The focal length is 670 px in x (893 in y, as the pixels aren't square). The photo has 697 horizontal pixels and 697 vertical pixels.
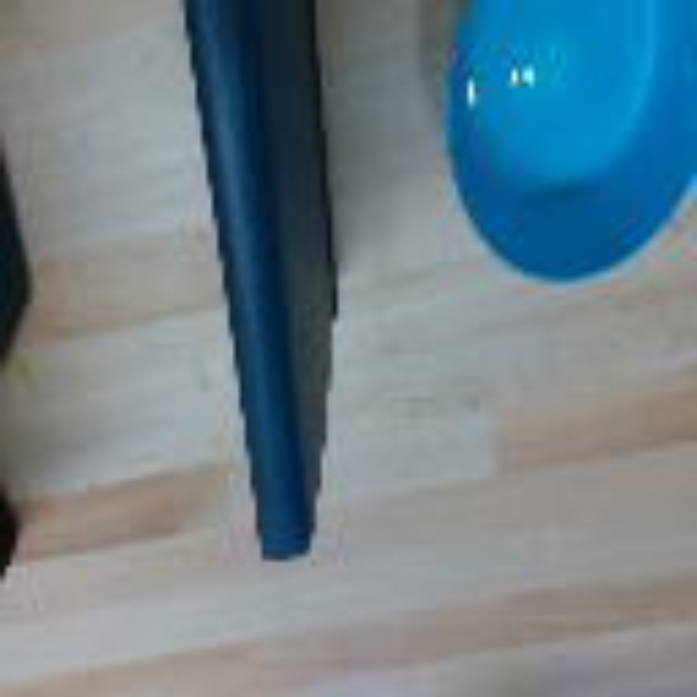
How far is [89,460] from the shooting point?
398 millimetres

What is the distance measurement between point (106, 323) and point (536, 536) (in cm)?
27.2

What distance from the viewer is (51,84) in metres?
0.320

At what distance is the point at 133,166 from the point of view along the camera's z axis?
33.4 cm

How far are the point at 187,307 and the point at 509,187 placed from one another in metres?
0.174

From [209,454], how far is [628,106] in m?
0.265

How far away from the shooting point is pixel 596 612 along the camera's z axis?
0.444m

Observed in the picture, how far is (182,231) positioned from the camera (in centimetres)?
34.7

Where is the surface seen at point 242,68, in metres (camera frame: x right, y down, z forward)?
(-0.029, -0.056, 0.181)

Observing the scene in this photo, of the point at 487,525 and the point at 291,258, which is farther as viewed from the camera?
the point at 487,525

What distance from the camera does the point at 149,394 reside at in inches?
15.05

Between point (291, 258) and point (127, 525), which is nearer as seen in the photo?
point (291, 258)

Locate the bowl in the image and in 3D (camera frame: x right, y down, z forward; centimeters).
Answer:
(574, 138), at (11.0, -7.6, 33.1)

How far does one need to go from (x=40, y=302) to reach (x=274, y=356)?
0.686ft

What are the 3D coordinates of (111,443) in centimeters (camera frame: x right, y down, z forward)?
(-13.8, 4.2, 39.4)

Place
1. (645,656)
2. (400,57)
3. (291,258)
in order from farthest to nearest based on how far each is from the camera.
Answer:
(645,656)
(400,57)
(291,258)

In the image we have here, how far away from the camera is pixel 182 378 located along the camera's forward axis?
378 mm

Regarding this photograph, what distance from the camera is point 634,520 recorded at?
416 mm
